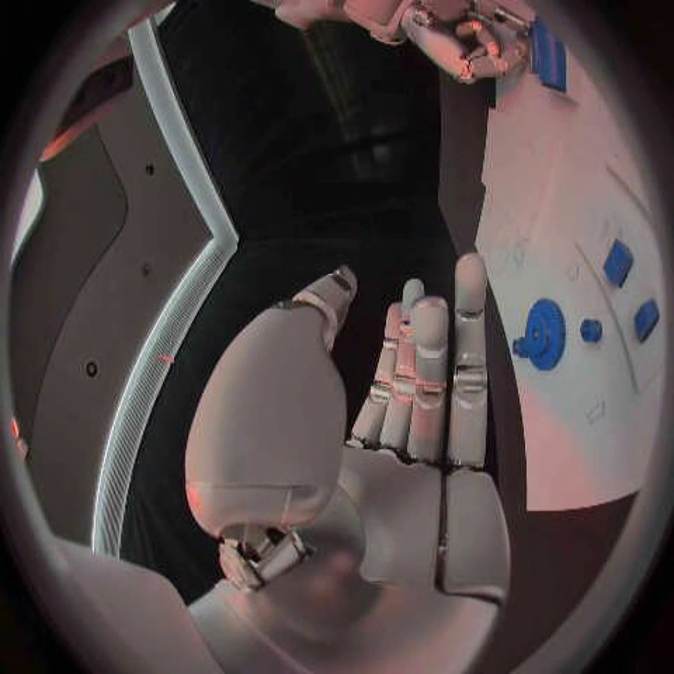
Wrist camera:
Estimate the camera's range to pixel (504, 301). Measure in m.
~0.226 m
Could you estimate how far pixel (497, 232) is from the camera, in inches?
~8.8 in
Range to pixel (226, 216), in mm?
~1190 mm
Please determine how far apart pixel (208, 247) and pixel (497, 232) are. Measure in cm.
~151.0 cm
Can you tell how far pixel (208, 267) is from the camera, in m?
~1.071 m
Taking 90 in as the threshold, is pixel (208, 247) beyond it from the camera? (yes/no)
no
